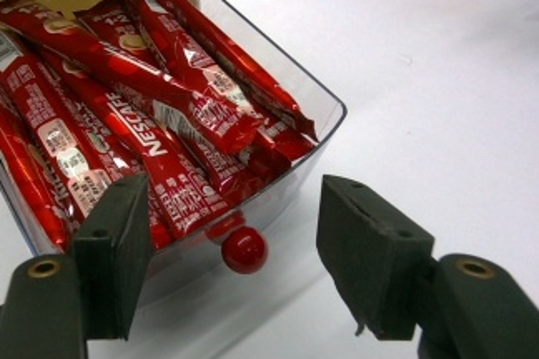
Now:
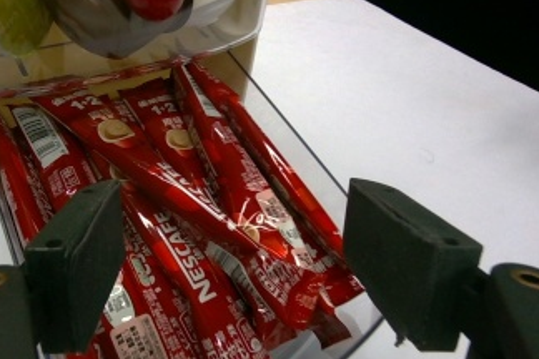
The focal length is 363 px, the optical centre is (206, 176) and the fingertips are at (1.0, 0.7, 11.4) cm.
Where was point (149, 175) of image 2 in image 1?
[92, 53]
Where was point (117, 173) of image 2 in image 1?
[70, 66]
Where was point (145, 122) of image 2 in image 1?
[98, 31]
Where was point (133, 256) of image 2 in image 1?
[89, 131]
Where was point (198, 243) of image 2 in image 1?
[145, 107]
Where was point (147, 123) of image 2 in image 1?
[99, 32]
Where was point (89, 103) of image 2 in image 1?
[36, 9]
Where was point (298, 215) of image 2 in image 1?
[245, 84]
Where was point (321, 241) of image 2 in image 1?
[272, 105]
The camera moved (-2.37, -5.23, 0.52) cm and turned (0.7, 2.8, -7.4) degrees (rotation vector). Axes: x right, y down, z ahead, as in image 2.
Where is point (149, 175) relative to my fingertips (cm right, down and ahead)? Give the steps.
Match in image 1: (92, 53)
Lens distortion: small
Without the rotation = (92, 53) rotated by (-0.7, -2.8, 7.4) degrees = (90, 41)
Parallax in y = 41 - 175 = -134 px
Pixels from centre = 41 - 176 = -135 px
Depth = (focal length * move down - pixels from centre * move ahead) / parallax = (363 * (-5.23) - (-135) * 0.52) / (-134) = (-1898.49 - (-70.2)) / (-134) = -1828.29 / (-134) = 13.6 cm
Right of the camera = (x - centre x) * depth / focal length = (149 - 206) * 13.6 / 363 = -2.1 cm
Down from the camera = (y - centre y) * depth / focal length = (175 - 176) * 13.6 / 363 = 0.0 cm
Offset = (right, down, depth) - fingertips = (-2.1, 0.0, 13.6) - (1.0, 0.7, 11.4) = (-3.1, -0.7, 2.2) cm
Between the fingers? no
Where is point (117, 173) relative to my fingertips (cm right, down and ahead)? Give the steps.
Match in image 1: (70, 66)
Lens distortion: small
Without the rotation = (70, 66) rotated by (-0.7, -2.8, 7.4) degrees = (65, 51)
Parallax in y = 51 - 173 = -122 px
Pixels from centre = 51 - 176 = -125 px
Depth = (focal length * move down - pixels from centre * move ahead) / parallax = (363 * (-5.23) - (-125) * 0.52) / (-122) = (-1898.49 - (-65)) / (-122) = -1833.49 / (-122) = 15.0 cm
Right of the camera = (x - centre x) * depth / focal length = (117 - 206) * 15.0 / 363 = -3.7 cm
Down from the camera = (y - centre y) * depth / focal length = (173 - 176) * 15.0 / 363 = -0.1 cm
Offset = (right, down, depth) - fingertips = (-3.7, -0.1, 15.0) - (1.0, 0.7, 11.4) = (-4.7, -0.8, 3.6) cm
Between the fingers? no
